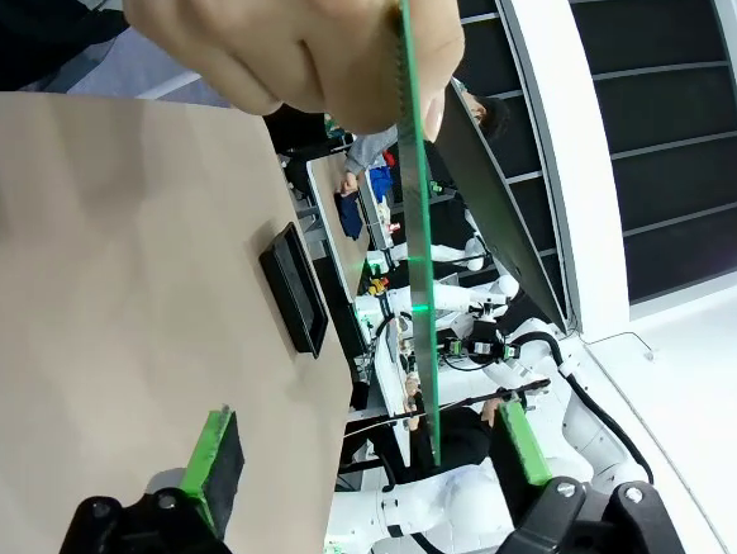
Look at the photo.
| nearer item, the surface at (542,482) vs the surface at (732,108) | The surface at (542,482). |
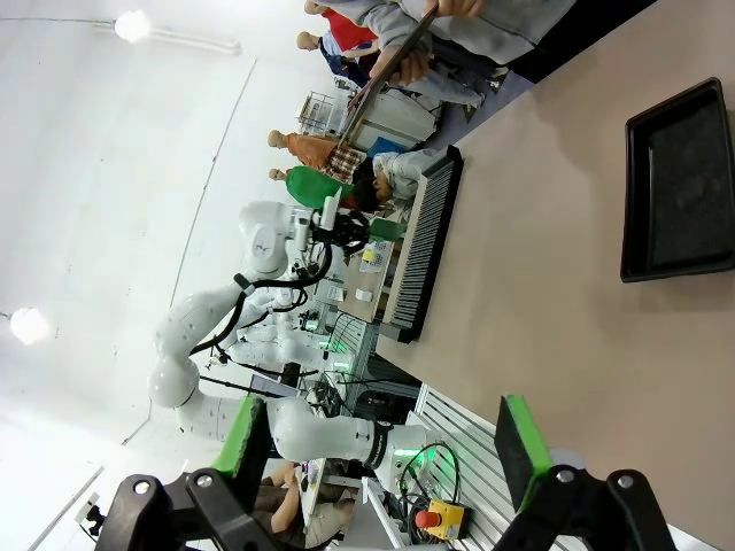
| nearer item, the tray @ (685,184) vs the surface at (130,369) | The tray @ (685,184). |
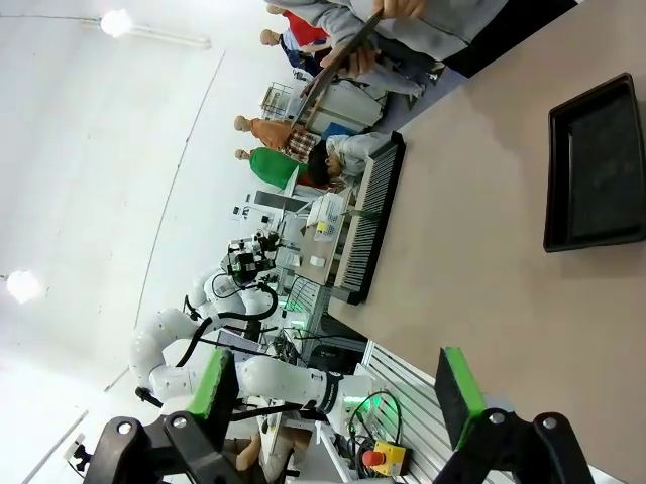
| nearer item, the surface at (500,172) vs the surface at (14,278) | The surface at (500,172). |
